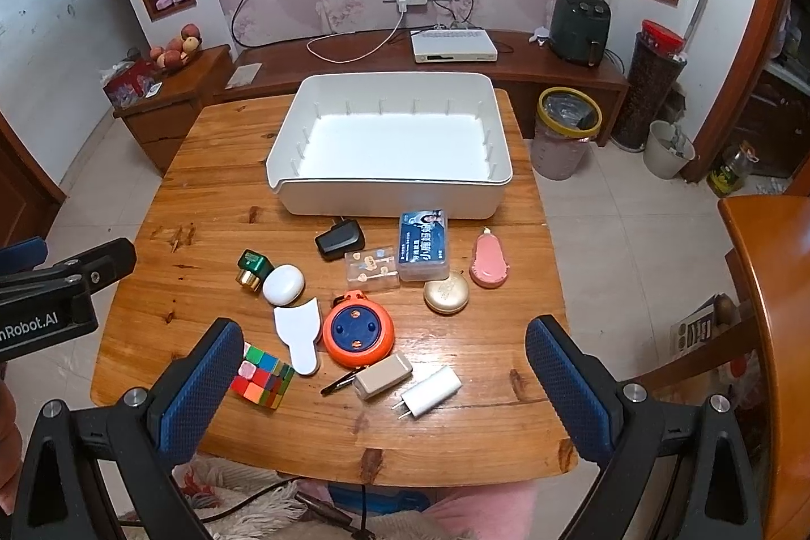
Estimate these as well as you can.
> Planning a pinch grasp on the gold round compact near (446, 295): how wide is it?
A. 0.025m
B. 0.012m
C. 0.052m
C
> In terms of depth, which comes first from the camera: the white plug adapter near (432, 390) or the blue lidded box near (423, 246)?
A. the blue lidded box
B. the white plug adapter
B
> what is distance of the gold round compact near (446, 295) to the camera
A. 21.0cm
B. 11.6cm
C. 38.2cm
C
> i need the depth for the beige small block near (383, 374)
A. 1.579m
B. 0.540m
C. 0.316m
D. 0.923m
C
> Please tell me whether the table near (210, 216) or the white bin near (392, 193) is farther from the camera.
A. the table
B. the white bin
A
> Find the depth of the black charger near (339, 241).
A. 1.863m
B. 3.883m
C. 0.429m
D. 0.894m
C
